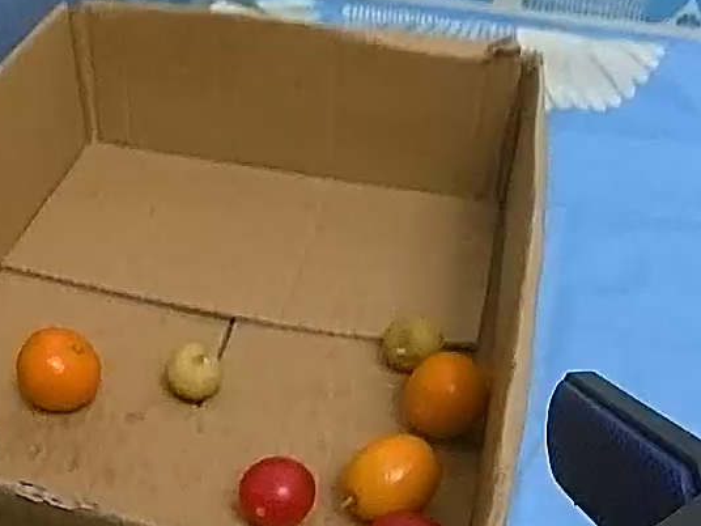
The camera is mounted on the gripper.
The arm nudges the small red tomato @ (x=275, y=495) directly toward the big orange @ (x=56, y=365). In which image direction does the small red tomato @ (x=275, y=495) move, left or right?
Left
If a cloth is pulled across the picture starting from the right edge, which gets covered first: the small red tomato @ (x=275, y=495) or the big orange @ (x=56, y=365)?
The small red tomato
